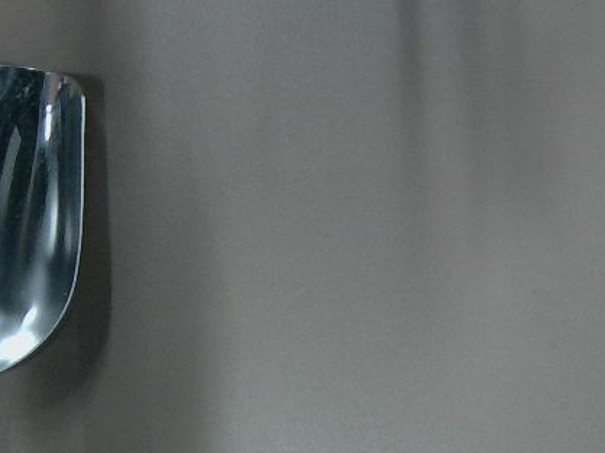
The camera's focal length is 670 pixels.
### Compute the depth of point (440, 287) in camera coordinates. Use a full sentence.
From the lens, point (440, 287) is about 32 cm away.

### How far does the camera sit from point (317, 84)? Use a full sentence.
Point (317, 84) lies at roughly 32 cm from the camera.

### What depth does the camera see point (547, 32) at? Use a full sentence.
The camera sees point (547, 32) at a depth of 32 cm.

